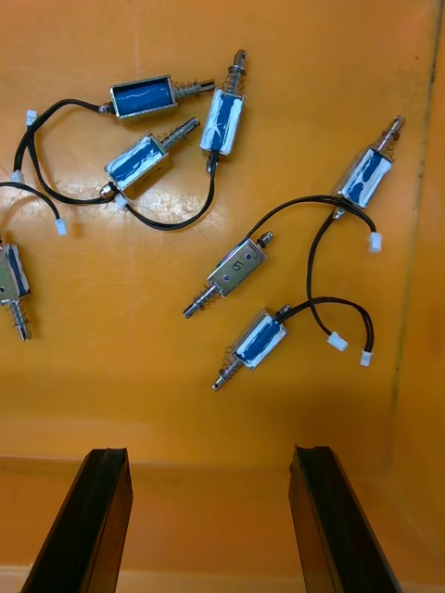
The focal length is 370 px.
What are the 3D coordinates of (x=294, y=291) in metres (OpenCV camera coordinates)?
(0.044, 0.002, 0.199)

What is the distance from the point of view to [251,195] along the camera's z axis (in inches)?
7.59

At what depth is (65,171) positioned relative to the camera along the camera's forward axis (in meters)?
0.19

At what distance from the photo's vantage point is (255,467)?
0.695ft

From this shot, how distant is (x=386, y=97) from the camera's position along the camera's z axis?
0.19 metres

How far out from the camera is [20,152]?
0.18 metres

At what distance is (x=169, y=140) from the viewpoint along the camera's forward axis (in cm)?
18.2

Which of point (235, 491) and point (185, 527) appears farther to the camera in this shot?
point (235, 491)

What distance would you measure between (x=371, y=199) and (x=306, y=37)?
0.292 ft

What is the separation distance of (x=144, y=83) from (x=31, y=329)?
143mm

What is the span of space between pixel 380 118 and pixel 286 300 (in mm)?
107

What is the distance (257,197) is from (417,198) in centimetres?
8.5

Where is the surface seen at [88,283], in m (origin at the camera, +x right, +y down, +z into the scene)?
(-0.069, -0.002, 0.200)

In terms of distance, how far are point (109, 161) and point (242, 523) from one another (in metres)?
0.20

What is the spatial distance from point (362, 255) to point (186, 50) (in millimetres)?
140

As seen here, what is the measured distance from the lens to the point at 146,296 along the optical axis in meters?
0.20

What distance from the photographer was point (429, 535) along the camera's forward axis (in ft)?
0.56

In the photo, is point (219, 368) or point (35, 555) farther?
point (219, 368)

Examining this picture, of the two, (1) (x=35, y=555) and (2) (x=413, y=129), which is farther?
(2) (x=413, y=129)

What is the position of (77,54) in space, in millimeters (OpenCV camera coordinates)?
(-70, -119, 184)

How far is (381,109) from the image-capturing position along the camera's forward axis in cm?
18.7
